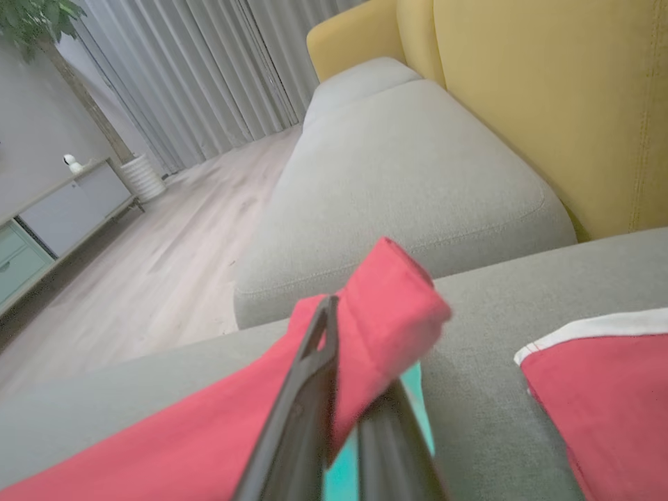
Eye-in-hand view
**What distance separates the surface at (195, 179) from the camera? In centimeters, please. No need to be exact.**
312 centimeters.

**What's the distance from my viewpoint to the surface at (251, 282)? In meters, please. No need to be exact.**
0.58 meters.

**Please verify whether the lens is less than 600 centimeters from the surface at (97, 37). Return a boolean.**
True

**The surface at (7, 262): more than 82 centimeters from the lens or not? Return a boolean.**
True

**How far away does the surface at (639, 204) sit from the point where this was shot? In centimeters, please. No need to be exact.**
40 centimeters.

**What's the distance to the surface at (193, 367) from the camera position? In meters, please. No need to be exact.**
0.39 meters.

